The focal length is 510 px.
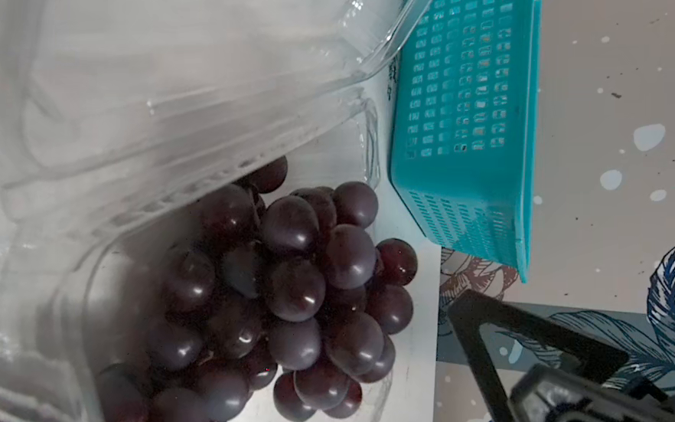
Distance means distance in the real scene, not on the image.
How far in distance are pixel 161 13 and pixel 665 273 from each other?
0.662 metres

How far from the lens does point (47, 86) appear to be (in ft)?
0.427

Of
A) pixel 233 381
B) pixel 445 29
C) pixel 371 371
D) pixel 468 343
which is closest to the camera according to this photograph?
pixel 233 381

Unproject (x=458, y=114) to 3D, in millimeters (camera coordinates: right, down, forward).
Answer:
(91, -69, 426)

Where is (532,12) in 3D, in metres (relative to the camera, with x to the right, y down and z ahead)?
(0.138, -0.133, 0.409)

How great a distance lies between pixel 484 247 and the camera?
530 mm

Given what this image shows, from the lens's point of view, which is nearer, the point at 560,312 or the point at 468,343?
the point at 468,343

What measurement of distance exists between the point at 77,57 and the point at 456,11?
1.231 feet

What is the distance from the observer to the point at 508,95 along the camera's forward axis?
1.337ft

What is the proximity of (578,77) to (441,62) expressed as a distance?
1.198 ft

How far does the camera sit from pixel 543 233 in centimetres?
71.3

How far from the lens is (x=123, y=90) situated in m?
0.157

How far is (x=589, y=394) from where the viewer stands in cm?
15.9

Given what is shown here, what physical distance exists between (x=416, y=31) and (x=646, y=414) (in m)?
0.374

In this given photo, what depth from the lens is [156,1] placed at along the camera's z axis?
6.76 inches

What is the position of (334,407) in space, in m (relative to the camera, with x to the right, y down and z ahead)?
(-0.002, 0.065, 0.179)

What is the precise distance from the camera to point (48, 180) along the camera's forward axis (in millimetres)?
130

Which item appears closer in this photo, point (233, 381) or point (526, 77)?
point (233, 381)

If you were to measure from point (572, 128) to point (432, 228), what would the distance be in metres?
0.295

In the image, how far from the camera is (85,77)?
0.142 metres

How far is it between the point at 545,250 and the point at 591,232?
0.056 meters

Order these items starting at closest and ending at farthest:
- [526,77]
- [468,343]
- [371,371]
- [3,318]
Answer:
[3,318] → [371,371] → [468,343] → [526,77]
